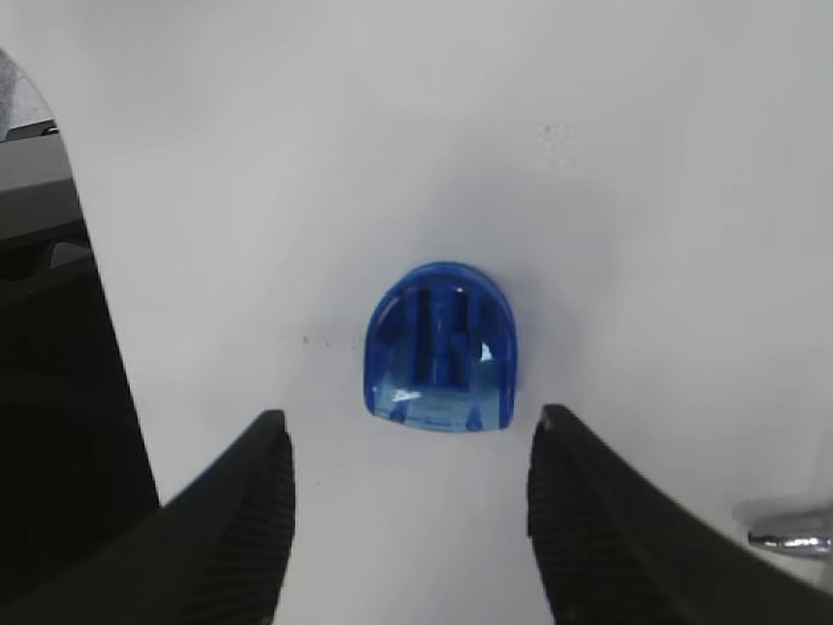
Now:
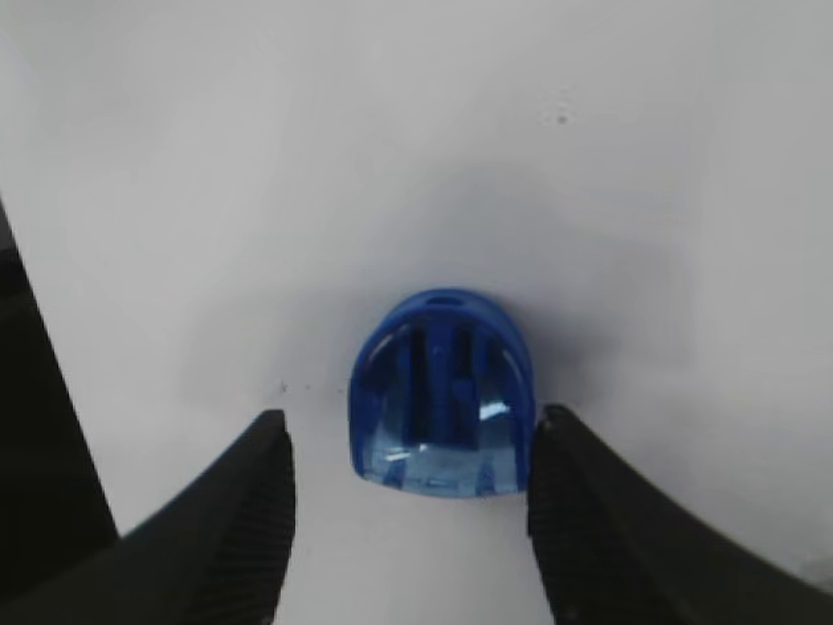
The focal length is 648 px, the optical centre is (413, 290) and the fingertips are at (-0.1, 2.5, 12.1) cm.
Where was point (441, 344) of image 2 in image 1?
[443, 301]
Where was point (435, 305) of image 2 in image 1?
[437, 271]
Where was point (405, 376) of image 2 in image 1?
[413, 326]
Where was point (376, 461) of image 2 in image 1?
[385, 401]
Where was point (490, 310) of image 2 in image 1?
[482, 278]
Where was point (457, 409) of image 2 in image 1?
[454, 357]
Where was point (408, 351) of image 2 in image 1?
[416, 305]
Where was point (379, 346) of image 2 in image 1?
[389, 306]
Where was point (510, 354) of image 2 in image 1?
[499, 311]
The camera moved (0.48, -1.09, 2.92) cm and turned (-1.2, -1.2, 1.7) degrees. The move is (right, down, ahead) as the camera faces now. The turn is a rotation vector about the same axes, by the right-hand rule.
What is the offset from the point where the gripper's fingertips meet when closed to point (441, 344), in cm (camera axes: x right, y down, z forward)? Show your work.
In image 1: (443, 301)
Lens distortion: small
Without the rotation = (443, 301) rotated by (1.2, 1.2, -1.7) degrees = (457, 286)
Disparity in y = 286 − 344 = -58 px
Pixels from centre = 286 − 290 = -4 px
Depth = (focal length × move down − pixels from centre × move ahead) ÷ disparity = (648 × (-1.09) − (-4) × 2.92) ÷ (-58) = (-706.32 − (-11.68)) ÷ (-58) = -694.64 ÷ (-58) = 12.0 cm
Right of the camera = (x − centre x) × depth ÷ focal length = (441 − 413) × 12.0 ÷ 648 = 0.5 cm
Down from the camera = (y − centre y) × depth ÷ focal length = (344 − 290) × 12.0 ÷ 648 = 1.0 cm
Offset = (right, down, depth) − fingertips = (0.5, 1.0, 12.0) − (-0.1, 2.5, 12.1) = (0.6, -1.5, -0.1) cm
Would closing now pinch that exact spot? maybe
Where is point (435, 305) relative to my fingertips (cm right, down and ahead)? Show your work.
In image 1: (437, 271)
Lens distortion: small
Without the rotation = (437, 271) rotated by (1.2, 1.2, -1.7) degrees = (450, 256)
Disparity in y = 256 − 305 = -49 px
Pixels from centre = 256 − 290 = -34 px
Depth = (focal length × move down − pixels from centre × move ahead) ÷ disparity = (648 × (-1.09) − (-34) × 2.92) ÷ (-49) = (-706.32 − (-99.28)) ÷ (-49) = -607.04 ÷ (-49) = 12.4 cm
Right of the camera = (x − centre x) × depth ÷ focal length = (435 − 413) × 12.4 ÷ 648 = 0.4 cm
Down from the camera = (y − centre y) × depth ÷ focal length = (305 − 290) × 12.4 ÷ 648 = 0.3 cm
Offset = (right, down, depth) − fingertips = (0.4, 0.3, 12.4) − (-0.1, 2.5, 12.1) = (0.5, -2.2, 0.3) cm
Would closing now pinch that exact spot? no
